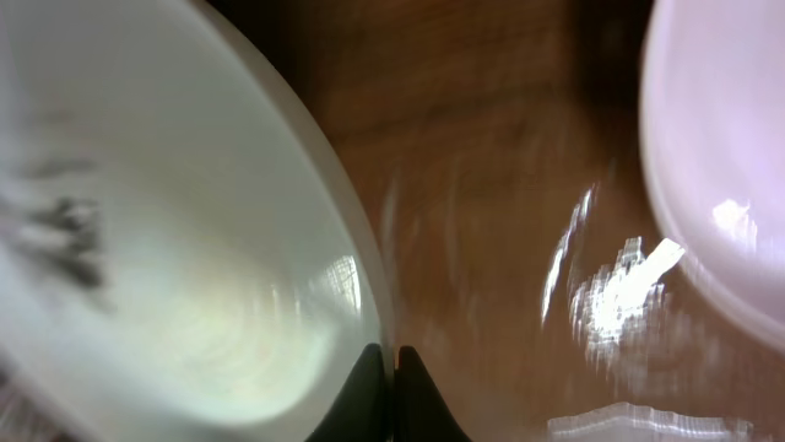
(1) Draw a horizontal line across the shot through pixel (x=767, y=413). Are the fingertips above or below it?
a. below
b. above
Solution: b. above
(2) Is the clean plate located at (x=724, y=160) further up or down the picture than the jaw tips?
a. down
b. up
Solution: b. up
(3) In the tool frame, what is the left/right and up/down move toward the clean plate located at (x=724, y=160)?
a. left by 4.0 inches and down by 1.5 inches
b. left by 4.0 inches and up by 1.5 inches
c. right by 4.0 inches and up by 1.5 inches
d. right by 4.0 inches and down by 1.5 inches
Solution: c. right by 4.0 inches and up by 1.5 inches
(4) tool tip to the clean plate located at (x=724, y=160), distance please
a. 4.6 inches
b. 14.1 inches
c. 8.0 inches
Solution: a. 4.6 inches
